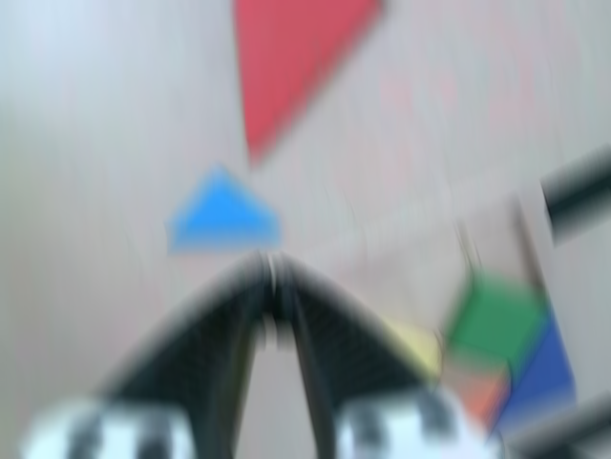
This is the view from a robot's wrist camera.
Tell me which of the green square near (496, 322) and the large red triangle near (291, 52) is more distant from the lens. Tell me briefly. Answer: The green square.
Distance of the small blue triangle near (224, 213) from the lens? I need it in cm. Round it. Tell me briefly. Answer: 18 centimetres from the camera.
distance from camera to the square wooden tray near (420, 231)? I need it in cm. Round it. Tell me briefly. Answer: About 19 centimetres from the camera.
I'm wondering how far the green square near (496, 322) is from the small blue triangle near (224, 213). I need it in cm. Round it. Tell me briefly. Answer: Around 13 centimetres.
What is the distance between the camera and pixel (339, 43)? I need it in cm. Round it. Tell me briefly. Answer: About 17 centimetres.
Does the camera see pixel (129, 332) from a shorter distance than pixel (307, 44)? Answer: Nope.
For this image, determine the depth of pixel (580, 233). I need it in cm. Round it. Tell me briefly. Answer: Estimated at 20 centimetres.
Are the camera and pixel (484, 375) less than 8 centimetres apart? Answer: Nope.
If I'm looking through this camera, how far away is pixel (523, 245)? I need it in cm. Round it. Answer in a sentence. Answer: Pixel (523, 245) sits about 19 centimetres away.
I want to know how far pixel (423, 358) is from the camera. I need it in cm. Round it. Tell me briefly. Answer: Roughly 20 centimetres from the viewpoint.
